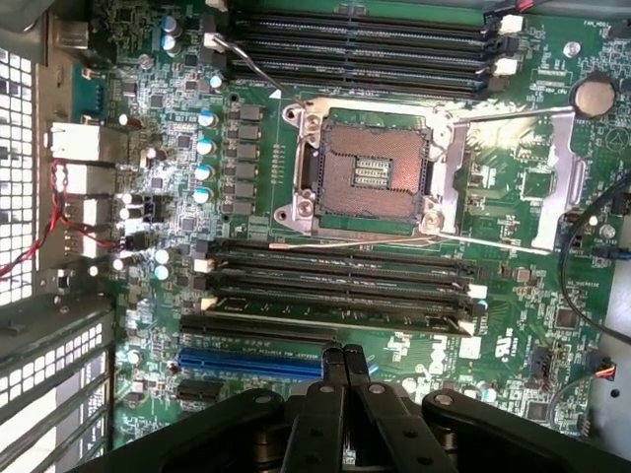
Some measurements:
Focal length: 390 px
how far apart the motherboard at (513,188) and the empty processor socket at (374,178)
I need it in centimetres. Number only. 7.7
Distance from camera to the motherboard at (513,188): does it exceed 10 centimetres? yep
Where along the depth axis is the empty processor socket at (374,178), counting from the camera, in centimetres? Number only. 21.3
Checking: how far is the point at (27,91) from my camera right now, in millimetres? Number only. 174
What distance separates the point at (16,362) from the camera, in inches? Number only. 6.2
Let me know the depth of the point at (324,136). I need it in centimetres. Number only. 21.0
